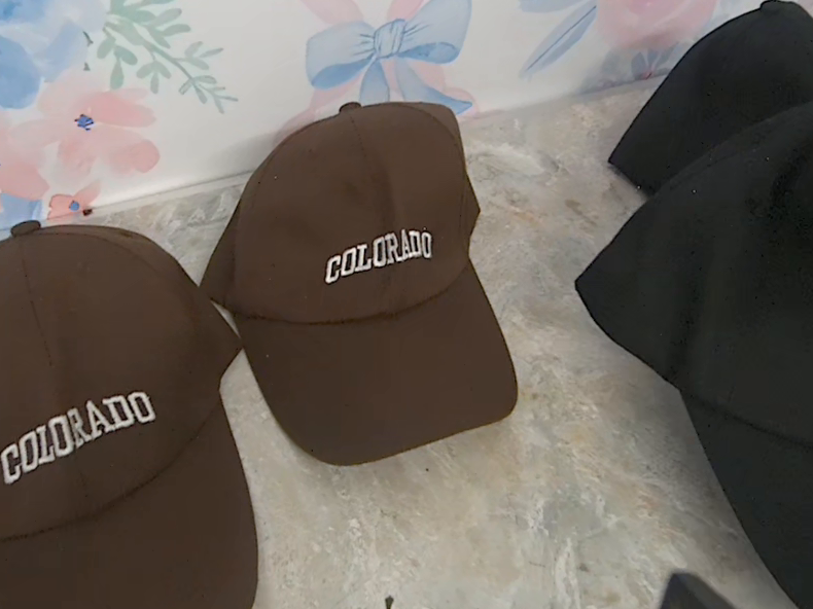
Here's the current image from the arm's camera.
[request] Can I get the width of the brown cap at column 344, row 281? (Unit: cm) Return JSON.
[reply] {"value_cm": 16}
